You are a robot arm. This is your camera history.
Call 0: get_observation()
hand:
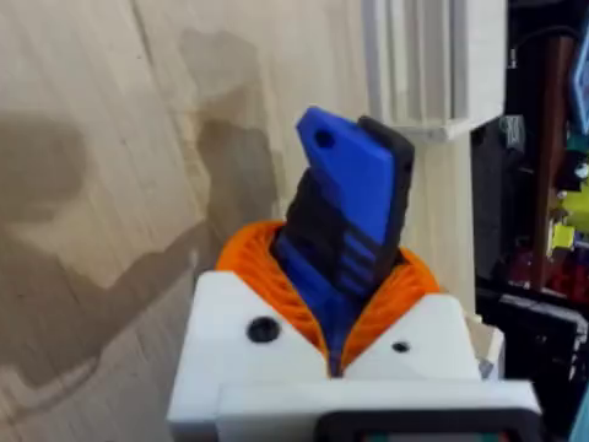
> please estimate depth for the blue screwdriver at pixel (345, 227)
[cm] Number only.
16.7
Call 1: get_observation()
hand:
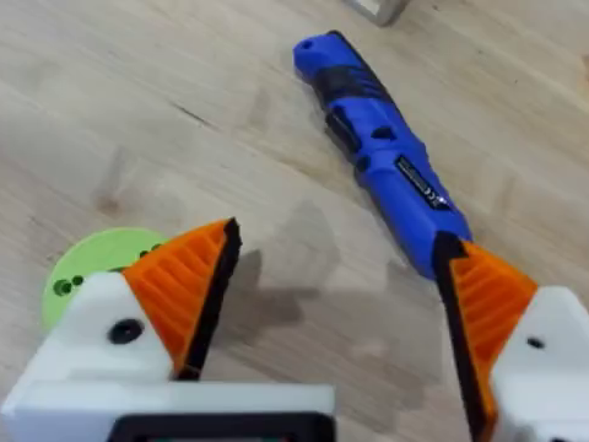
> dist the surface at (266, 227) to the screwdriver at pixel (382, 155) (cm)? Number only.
9.5
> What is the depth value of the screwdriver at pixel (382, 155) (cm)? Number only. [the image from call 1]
30.1
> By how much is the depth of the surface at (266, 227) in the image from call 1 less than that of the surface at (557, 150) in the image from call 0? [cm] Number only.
77.2
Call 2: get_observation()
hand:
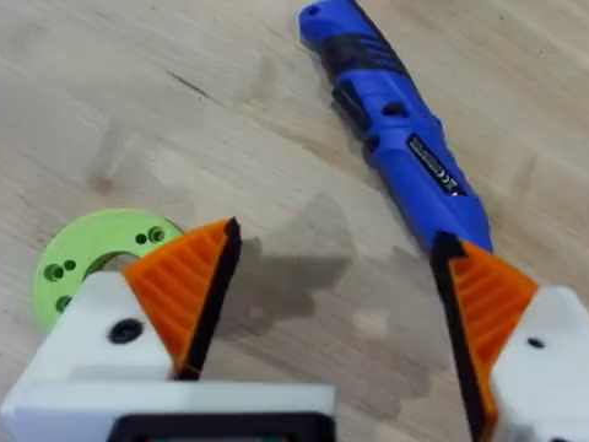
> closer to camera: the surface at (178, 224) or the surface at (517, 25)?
surface at (178, 224)
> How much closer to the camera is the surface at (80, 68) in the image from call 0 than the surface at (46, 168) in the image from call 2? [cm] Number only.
12.2
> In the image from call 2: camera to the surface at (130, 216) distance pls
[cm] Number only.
27.0
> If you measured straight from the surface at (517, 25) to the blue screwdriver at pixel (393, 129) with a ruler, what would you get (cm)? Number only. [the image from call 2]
16.7
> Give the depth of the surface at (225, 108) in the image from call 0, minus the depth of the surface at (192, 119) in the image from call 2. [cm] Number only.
-9.0
